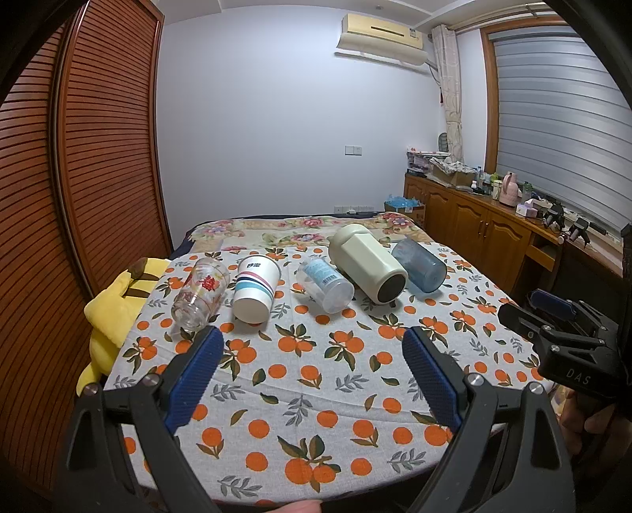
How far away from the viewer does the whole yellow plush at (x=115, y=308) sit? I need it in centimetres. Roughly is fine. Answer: 41
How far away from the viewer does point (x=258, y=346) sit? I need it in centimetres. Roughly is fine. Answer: 29
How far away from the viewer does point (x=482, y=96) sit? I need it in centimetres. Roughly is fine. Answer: 139
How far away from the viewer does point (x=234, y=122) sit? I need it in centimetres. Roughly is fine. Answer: 180
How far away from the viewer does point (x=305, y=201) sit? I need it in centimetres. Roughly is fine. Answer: 229
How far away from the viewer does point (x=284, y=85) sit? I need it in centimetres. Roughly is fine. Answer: 172
